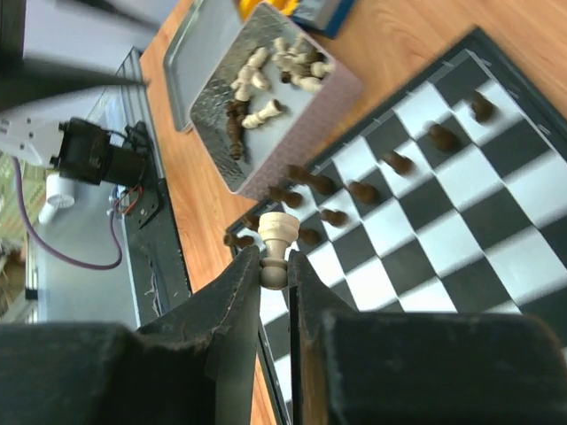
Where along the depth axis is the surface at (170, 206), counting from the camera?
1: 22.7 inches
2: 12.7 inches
1
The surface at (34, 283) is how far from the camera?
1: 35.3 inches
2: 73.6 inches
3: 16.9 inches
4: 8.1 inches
1
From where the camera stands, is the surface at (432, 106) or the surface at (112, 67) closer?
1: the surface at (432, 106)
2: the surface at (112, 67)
1
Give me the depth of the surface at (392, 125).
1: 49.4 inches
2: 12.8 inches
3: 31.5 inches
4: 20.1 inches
2
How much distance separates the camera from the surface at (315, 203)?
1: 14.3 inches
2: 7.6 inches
1
